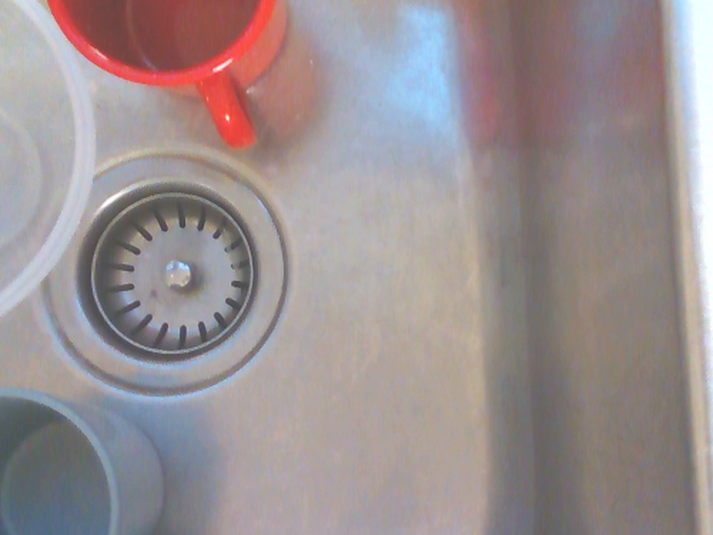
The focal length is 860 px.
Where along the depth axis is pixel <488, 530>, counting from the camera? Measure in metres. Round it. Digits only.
0.39
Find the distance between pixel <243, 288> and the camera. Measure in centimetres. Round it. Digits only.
41
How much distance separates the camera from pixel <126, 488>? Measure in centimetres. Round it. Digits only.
36
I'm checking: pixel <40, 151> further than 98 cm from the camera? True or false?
false
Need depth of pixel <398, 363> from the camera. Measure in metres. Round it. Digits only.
0.40
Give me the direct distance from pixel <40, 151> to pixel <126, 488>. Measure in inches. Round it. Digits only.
6
